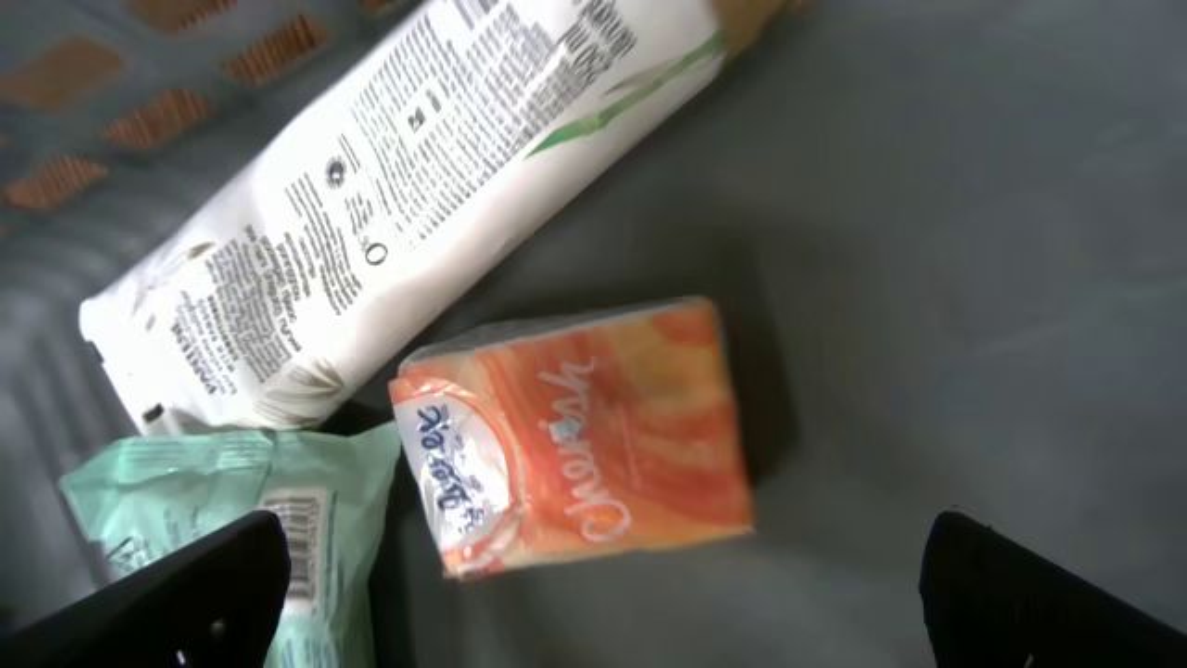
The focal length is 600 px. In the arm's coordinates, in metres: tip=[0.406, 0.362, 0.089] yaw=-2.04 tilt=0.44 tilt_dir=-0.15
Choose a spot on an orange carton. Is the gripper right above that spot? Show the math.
Orange carton: at (585, 436)
Where the gripper would land: (616, 483)
Error right in the picture ≈ -0.007 m
Error up in the picture ≈ 0.010 m
Picture right, in the arm's axes = (cos(yaw), sin(yaw)) = (cos(-2.04), sin(-2.04)) = (-0.452, -0.892)
Picture up, in the arm's axes = (-sin(yaw), cos(yaw)) = (0.892, -0.452)
Move = error right × picture right + error up × picture up = -0.007 × (-0.452, -0.892) + 0.010 × (0.892, -0.452) = (0.012, 0.002) m
Target = tip + move = (0.406, 0.362) + (0.012, 0.002) = (0.418, 0.364) m
Length of the move = √(0.012² + 0.002²) = 0.012 m
Lined up (within 0.02 m)? 0.012 < 0.02, so yes
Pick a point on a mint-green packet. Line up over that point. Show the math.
Mint-green packet: at (216, 488)
Where the gripper would land: (616, 483)
Error right in the picture ≈ -0.103 m
Error up in the picture ≈ -0.009 m
Picture right, in the arm's axes = (cos(yaw), sin(yaw)) = (cos(-2.04), sin(-2.04)) = (-0.452, -0.892)
Picture up, in the arm's axes = (-sin(yaw), cos(yaw)) = (0.892, -0.452)
Move = error right × picture right + error up × picture up = -0.103 × (-0.452, -0.892) + (-0.009) × (0.892, -0.452) = (0.039, 0.096) m
Target = tip + move = (0.406, 0.362) + (0.039, 0.096) = (0.445, 0.458) m
Length of the move = √(0.039² + 0.096²) = 0.104 m
Lined up before the move (within 0.02 m)? 0.104 ≥ 0.02, so no
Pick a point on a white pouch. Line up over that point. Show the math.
White pouch: at (388, 186)
Where the gripper would land: (616, 483)
Error right in the picture ≈ -0.051 m
Error up in the picture ≈ 0.065 m
Picture right, in the arm's axes = (cos(yaw), sin(yaw)) = (cos(-2.04), sin(-2.04)) = (-0.452, -0.892)
Picture up, in the arm's axes = (-sin(yaw), cos(yaw)) = (0.892, -0.452)
Move = error right × picture right + error up × picture up = -0.051 × (-0.452, -0.892) + 0.065 × (0.892, -0.452) = (0.081, 0.016) m
Target = tip + move = (0.406, 0.362) + (0.081, 0.016) = (0.487, 0.378) m
Length of the move = √(0.081² + 0.016²) = 0.083 m
Lined up before the move (within 0.02 m)? 0.083 ≥ 0.02, so no
